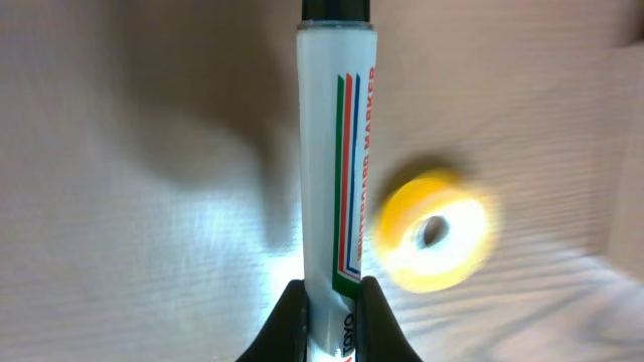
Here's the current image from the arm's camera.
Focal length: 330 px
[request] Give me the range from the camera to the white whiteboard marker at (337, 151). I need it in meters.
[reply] 0.068 meters
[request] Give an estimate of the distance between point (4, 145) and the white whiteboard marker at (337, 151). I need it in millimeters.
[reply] 133 millimeters
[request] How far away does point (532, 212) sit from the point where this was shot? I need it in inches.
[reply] 7.7 inches
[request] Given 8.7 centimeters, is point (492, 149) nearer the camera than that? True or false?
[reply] False
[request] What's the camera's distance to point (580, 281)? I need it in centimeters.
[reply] 22.5 centimeters
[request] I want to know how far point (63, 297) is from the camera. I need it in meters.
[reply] 0.142 meters
